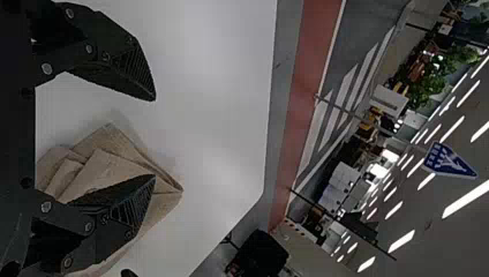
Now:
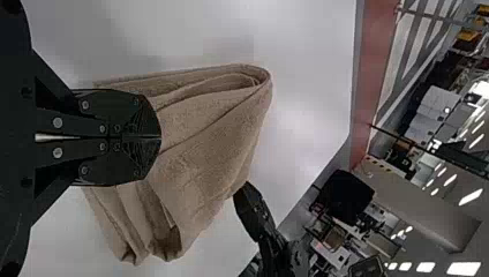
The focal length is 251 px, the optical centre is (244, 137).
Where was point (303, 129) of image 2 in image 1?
[222, 181]
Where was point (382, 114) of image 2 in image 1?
[300, 181]
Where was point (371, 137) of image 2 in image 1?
[290, 202]
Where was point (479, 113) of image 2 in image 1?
[374, 190]
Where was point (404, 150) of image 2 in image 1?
[317, 216]
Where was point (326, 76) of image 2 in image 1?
[245, 141]
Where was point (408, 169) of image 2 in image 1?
[320, 234]
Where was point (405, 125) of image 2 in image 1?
[319, 193]
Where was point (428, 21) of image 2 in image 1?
[337, 111]
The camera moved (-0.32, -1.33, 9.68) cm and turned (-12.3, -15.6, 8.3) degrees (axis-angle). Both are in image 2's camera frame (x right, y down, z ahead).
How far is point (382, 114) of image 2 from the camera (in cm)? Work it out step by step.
Match in image 1: (300, 181)
Lens distortion: small
Corrected for the turn = (300, 181) rotated by (12.3, 15.6, -8.3) degrees = (380, 114)
Disparity in x = 380 - 382 = -2 px, too small to triangulate
Estimated depth ≈ 485.9 cm
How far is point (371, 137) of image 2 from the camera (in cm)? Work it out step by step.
Match in image 1: (290, 202)
Lens distortion: small
Corrected for the turn = (290, 202) rotated by (12.3, 15.6, -8.3) degrees = (370, 137)
Disparity in x = 370 - 371 = -1 px, too small to triangulate
Estimated depth ≈ 529.4 cm
